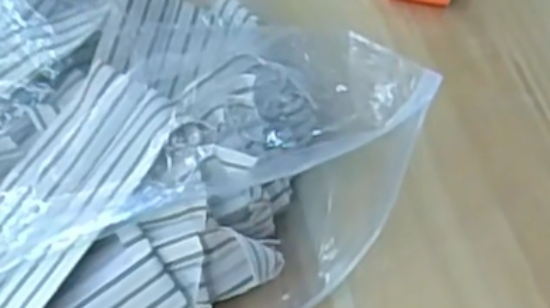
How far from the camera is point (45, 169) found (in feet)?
1.140

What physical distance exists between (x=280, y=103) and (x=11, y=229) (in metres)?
0.114

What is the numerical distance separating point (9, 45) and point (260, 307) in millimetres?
147

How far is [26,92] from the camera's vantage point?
36.6 centimetres

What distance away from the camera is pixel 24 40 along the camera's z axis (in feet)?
1.234

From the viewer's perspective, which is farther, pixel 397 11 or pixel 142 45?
pixel 397 11

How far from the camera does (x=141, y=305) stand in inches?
12.74

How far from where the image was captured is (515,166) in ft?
1.285

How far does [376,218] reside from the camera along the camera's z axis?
0.350 meters

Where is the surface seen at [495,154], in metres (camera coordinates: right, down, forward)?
(0.098, 0.000, 0.396)

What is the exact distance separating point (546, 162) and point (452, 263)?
6.7 cm

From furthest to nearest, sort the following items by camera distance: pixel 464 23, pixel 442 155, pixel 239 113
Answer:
pixel 464 23, pixel 442 155, pixel 239 113

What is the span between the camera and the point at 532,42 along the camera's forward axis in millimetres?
434

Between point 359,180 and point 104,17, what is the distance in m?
0.126

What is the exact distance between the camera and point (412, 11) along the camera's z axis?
44.6 cm

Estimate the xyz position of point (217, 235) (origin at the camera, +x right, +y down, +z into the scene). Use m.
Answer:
(-0.021, 0.030, 0.330)

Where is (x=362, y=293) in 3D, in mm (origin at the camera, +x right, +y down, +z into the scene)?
(35, 56, 361)

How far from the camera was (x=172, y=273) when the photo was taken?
32.7 centimetres

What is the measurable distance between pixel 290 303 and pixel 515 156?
0.398 ft

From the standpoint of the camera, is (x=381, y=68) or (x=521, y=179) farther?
(x=521, y=179)

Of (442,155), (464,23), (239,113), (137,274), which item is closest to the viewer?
(137,274)

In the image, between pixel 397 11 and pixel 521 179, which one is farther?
pixel 397 11
